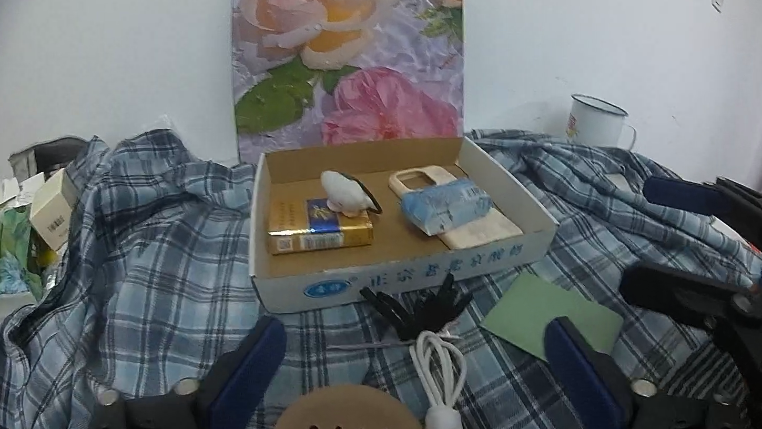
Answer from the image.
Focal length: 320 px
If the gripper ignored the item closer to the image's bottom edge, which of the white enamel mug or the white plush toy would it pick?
the white enamel mug
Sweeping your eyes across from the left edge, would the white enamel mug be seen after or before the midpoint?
after
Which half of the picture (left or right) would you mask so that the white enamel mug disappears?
right
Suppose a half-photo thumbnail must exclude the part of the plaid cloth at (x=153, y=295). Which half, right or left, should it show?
right
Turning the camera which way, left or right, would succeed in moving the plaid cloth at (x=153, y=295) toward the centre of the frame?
left
